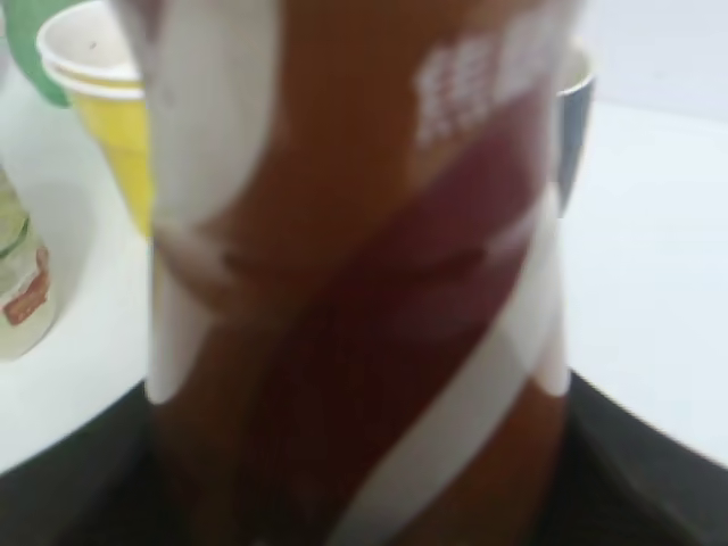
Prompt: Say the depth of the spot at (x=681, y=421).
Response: 18.6 centimetres

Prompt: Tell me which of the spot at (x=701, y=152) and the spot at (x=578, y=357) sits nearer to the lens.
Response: The spot at (x=578, y=357)

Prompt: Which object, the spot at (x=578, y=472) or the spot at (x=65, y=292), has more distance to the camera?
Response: The spot at (x=65, y=292)

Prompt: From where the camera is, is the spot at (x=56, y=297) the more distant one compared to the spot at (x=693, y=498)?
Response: Yes

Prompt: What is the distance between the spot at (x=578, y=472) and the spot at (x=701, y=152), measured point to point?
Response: 28.9 centimetres

